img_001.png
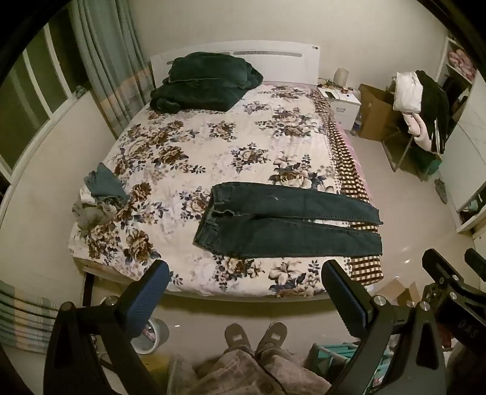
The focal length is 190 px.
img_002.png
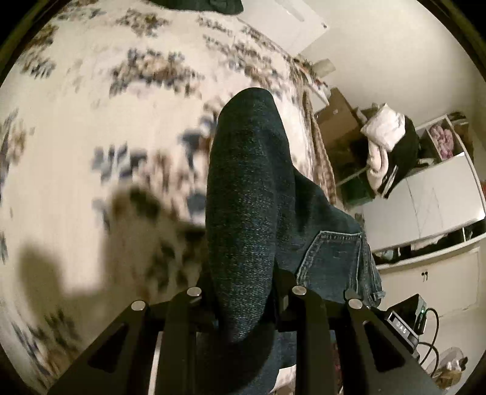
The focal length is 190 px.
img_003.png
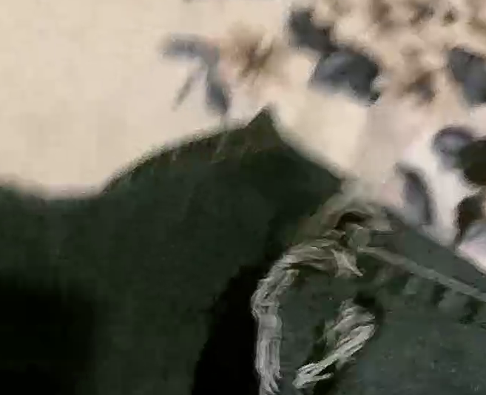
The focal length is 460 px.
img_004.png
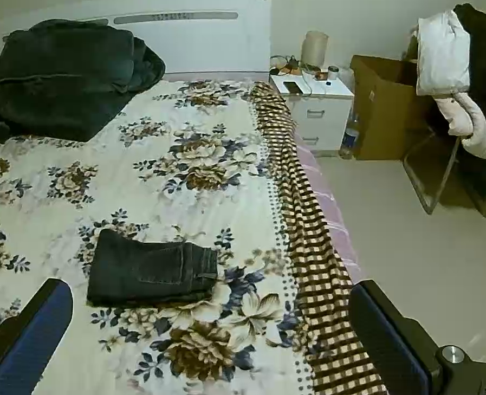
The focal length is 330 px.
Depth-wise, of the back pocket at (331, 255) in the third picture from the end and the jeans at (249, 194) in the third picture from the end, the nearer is the jeans.
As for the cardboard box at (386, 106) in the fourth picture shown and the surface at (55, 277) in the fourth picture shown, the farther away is the cardboard box at (386, 106) in the fourth picture shown.
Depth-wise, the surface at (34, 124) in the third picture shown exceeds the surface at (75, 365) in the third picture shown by 34 mm.
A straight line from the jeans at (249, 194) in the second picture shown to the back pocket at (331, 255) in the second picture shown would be 159 mm long.
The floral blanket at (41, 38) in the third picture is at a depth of 170 mm.
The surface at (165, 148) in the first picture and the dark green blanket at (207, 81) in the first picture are 702 mm apart.
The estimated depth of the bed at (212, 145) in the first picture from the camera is 1051 mm.
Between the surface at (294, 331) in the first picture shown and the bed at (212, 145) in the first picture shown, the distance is 1229 mm.
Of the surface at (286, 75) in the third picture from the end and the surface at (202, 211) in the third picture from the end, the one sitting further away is the surface at (286, 75) in the third picture from the end.
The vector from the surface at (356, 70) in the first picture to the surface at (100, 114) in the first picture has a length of 2666 mm.
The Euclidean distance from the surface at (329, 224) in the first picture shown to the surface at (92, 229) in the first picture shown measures 1198 mm.
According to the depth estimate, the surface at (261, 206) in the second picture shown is 100 mm from the camera.
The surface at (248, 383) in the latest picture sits 621 mm from the camera.
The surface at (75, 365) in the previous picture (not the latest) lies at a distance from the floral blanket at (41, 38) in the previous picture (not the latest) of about 132 mm.
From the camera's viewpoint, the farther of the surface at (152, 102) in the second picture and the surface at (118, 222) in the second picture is the surface at (152, 102) in the second picture.
